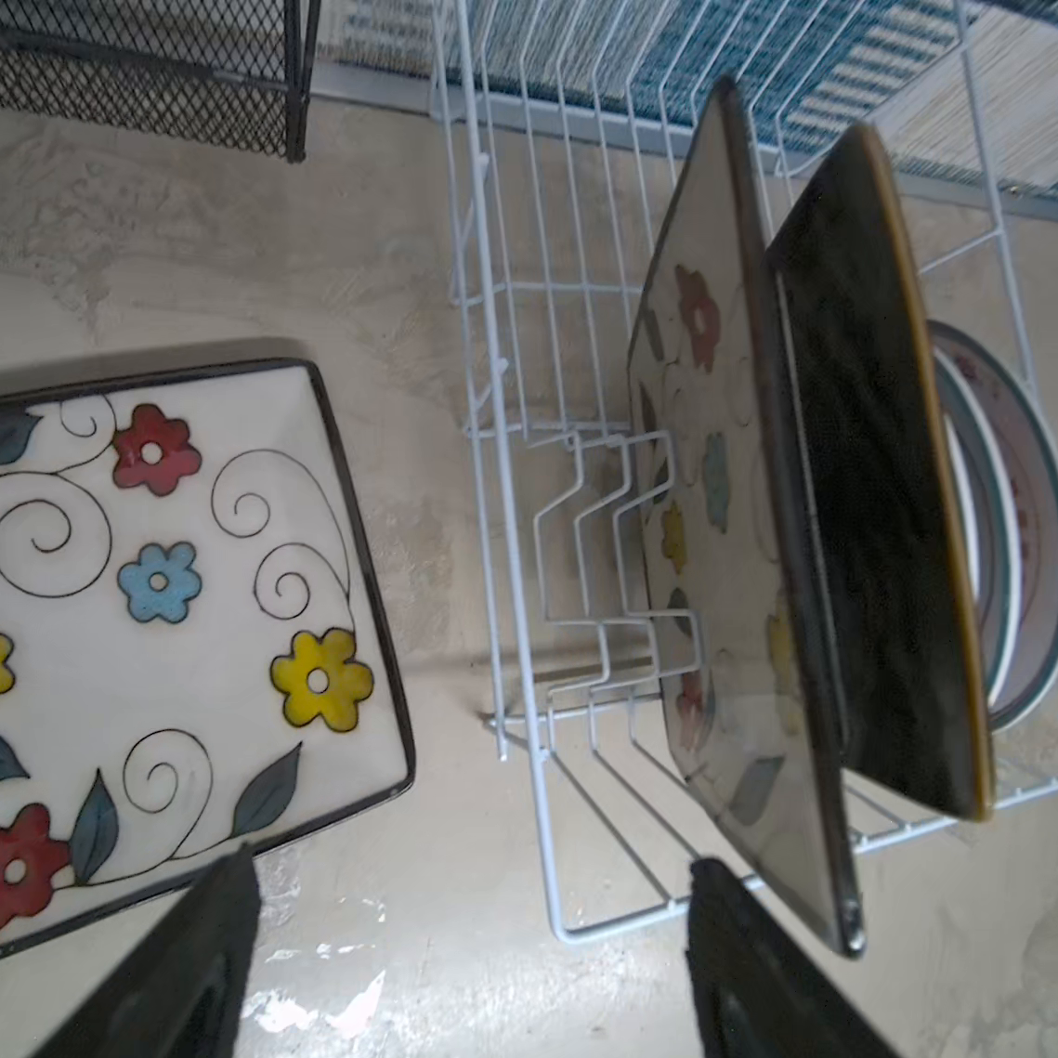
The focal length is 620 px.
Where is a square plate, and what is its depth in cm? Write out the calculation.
Location: (106, 624)
Edge pixels: (49, 391), (164, 891)
Apparent size = √((164 − 49)² + (891 − 391)²) = 513 px
Physical size ≈ 21.2 cm
Distance = focal length × physical size ÷ apparent size = 620 × 21.2 ÷ 513 = 25.6 cm
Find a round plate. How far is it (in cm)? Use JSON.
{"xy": [1022, 435], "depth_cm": 23.6}
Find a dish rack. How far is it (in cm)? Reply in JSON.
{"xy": [576, 582], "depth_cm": 36.9}
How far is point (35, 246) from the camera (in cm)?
30.3
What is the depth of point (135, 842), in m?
0.271
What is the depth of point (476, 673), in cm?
34.3
